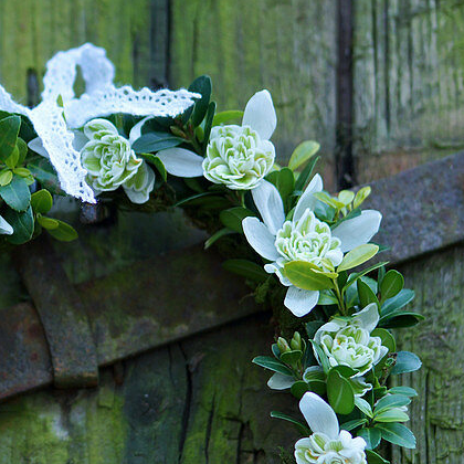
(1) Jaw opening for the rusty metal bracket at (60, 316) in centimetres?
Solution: roughly 1.3 centimetres
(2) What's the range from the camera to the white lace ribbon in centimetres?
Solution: Depth: 29.7 centimetres.
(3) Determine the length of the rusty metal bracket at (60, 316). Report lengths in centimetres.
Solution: around 4.3 centimetres
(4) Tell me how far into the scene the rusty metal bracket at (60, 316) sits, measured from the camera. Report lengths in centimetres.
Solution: Somewhere near 30.5 centimetres.
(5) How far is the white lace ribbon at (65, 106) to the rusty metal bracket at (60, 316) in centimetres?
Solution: Straight line: 5.8 centimetres.
